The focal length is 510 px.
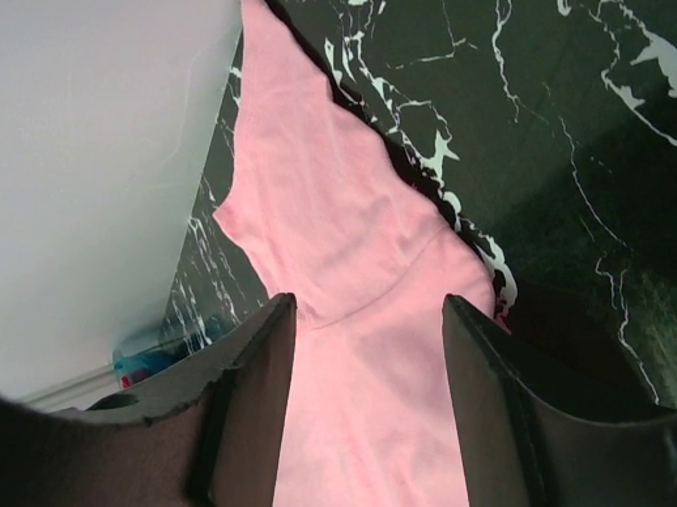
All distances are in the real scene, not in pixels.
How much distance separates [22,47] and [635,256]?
0.29m

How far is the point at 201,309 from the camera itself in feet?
1.95

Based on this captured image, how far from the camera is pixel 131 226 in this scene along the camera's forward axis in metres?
0.48

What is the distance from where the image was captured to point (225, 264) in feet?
1.55

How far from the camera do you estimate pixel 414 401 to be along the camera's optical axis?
10.26 inches

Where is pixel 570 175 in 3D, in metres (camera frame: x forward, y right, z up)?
(0.150, 0.071, 0.024)

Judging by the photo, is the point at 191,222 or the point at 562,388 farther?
the point at 191,222

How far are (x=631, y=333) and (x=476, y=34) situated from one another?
10.7 cm

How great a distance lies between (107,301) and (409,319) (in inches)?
19.84

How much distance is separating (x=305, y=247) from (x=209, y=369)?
0.732 feet

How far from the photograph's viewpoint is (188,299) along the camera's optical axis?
0.64 m

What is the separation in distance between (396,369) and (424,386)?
20 mm

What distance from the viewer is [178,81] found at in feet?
1.08

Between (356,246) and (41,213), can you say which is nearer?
(356,246)

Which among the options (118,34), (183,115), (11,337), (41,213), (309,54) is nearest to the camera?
(309,54)

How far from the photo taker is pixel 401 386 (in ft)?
0.87

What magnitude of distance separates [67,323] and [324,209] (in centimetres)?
49.8

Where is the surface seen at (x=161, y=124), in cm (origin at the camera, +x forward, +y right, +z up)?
(36.3, -12.3, 9.0)

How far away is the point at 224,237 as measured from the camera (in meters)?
0.45

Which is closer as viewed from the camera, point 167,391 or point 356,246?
point 167,391

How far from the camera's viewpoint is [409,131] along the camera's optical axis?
0.21 m

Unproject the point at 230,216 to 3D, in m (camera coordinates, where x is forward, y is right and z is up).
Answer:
(0.393, -0.081, 0.028)

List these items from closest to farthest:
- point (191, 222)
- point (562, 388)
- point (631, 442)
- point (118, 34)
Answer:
point (631, 442)
point (562, 388)
point (118, 34)
point (191, 222)
